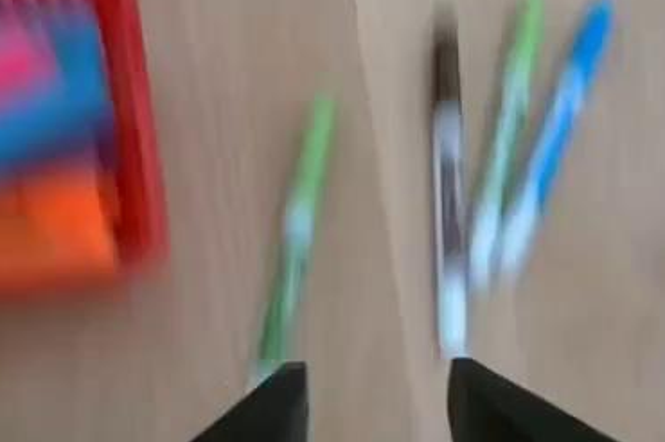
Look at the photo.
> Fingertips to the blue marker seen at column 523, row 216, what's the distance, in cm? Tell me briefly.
roughly 13.9 cm
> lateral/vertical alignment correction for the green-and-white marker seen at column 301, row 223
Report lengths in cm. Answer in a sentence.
Move 1.7 cm to the left and 0.2 cm up to align with the green-and-white marker seen at column 301, row 223.
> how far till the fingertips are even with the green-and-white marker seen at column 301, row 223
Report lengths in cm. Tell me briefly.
10.7 cm more.
